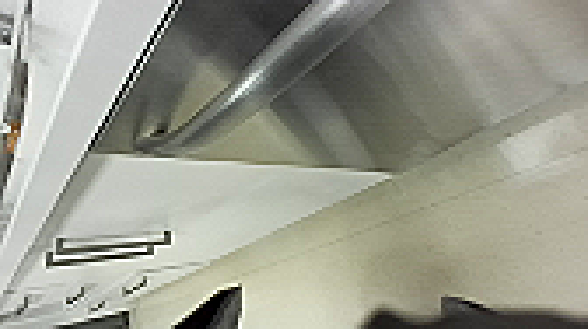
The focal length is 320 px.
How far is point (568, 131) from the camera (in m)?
0.695
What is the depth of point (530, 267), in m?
0.720
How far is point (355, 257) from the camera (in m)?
1.029
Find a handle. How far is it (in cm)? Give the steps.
Pixel: (264, 78)
Edges: (252, 63), (276, 93)
Span in the image = sqrt((276 - 252)**2 + (93 - 63)**2) = 38 px
Actual span ~ 2.4 cm
Depth = focal length * actual span / span in the image = 320 * 2.4 / 38 = 20.2 cm
